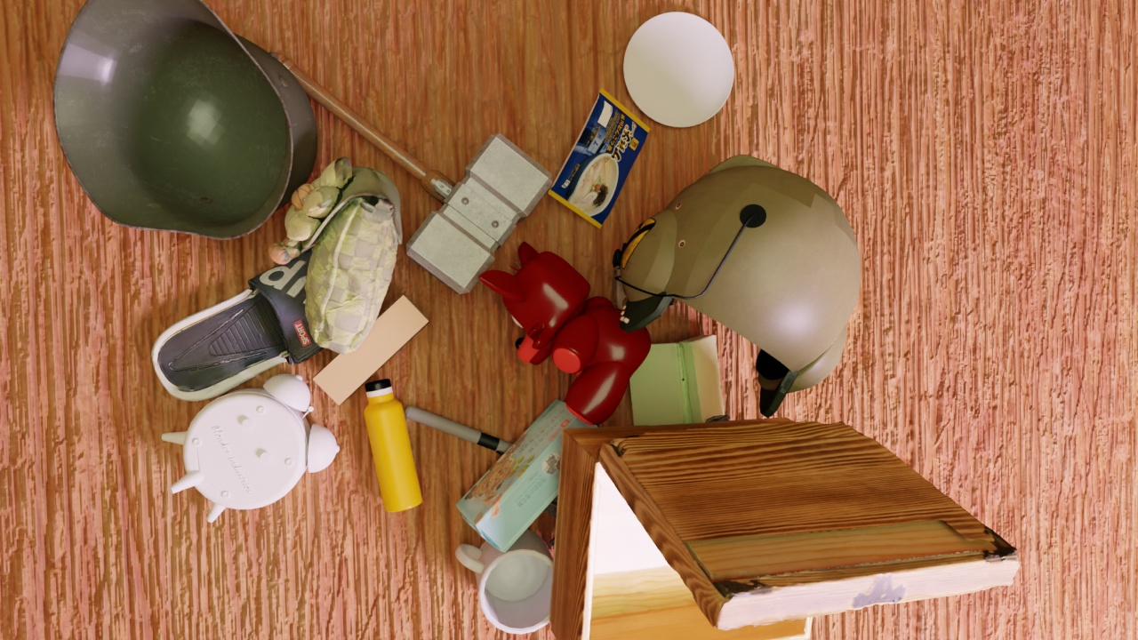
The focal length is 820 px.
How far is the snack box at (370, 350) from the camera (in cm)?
88.4
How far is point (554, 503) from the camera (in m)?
0.932
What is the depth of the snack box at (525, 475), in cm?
90.6
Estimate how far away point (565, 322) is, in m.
0.827
